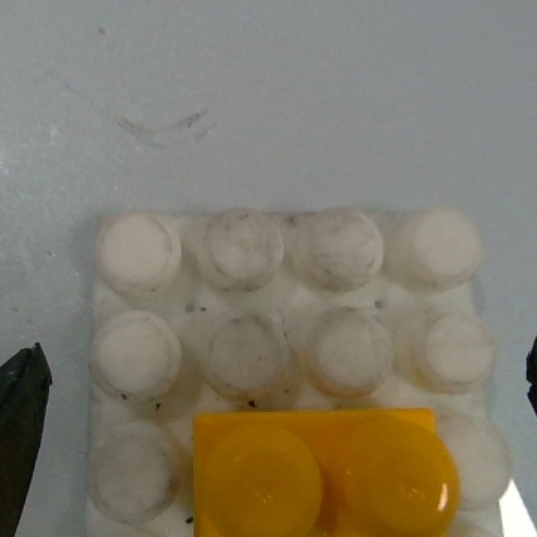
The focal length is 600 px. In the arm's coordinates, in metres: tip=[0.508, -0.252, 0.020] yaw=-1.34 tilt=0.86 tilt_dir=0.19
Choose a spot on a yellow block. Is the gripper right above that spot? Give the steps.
Yellow block: pixel (283, 479)
Spot straight below the gripper: (237, 367)
Error right in the picture ≈ 0.005 m
Error up in the picture ≈ -0.024 m
Picture right, in the arm's axes = (cos(yaw), sin(yaw)) = (cos(-1.34), sin(-1.34)) = (0.229, -0.973)
Picture up, in the arm's axes = (-sin(yaw), cos(yaw)) = (0.973, 0.229)
Move = error right × picture right + error up × picture up = 0.005 × (0.229, -0.973) + (-0.024) × (0.973, 0.229) = (-0.022, -0.010) m
Target = tip + move = (0.508, -0.252) + (-0.022, -0.010) = (0.486, -0.262) m
Length of the move = √((-0.022)² + (-0.010)²) = 0.024 m
Lined up (within 0.02 m)? 0.024 ≥ 0.02, so no
